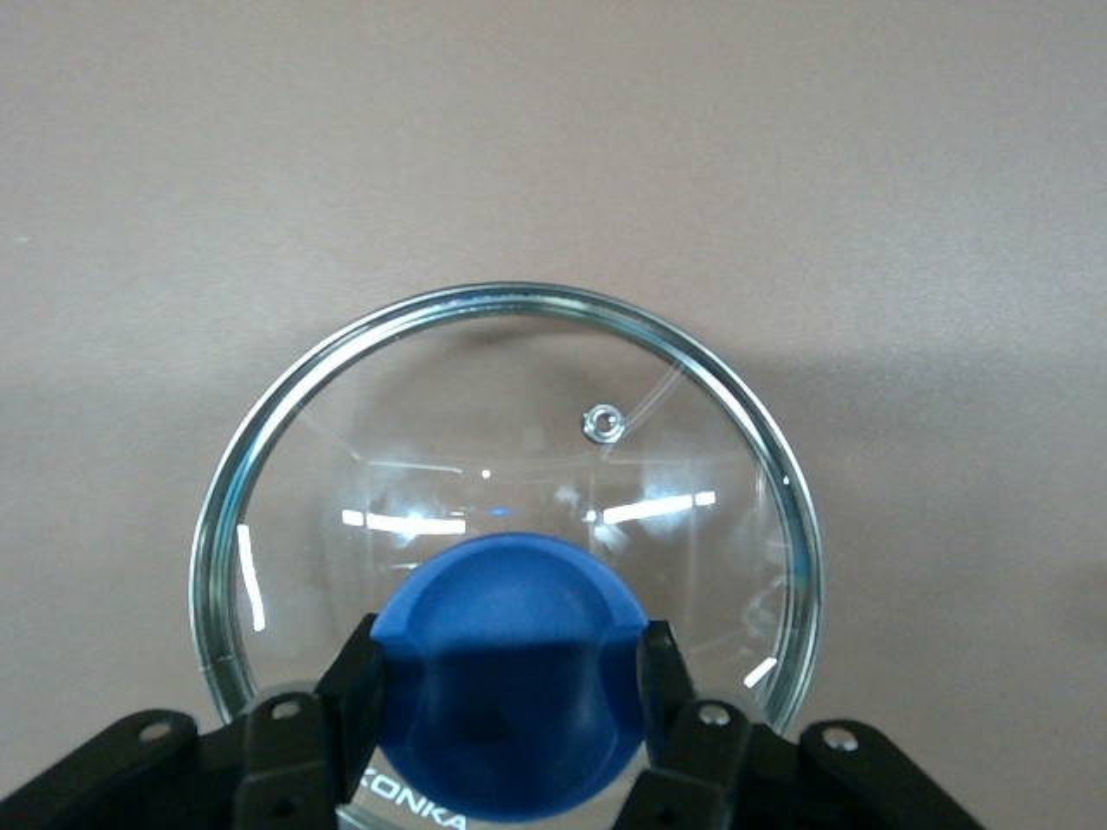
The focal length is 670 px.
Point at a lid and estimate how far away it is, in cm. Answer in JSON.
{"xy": [467, 414], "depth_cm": 22.3}
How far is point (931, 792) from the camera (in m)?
0.09
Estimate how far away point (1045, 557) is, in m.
0.25
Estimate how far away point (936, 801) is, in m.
0.09
